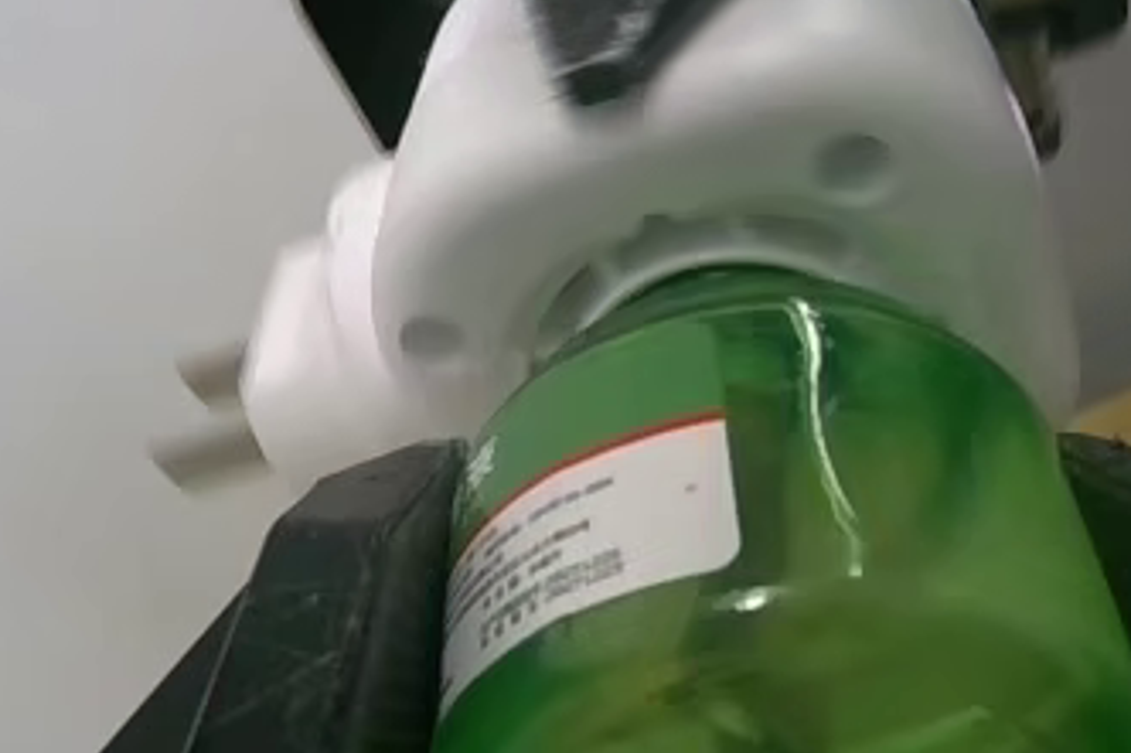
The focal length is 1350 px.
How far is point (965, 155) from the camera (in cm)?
9.4
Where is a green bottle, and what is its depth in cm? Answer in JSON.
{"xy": [798, 717], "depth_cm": 7.1}
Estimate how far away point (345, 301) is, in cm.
12.4
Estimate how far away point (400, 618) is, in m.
0.08
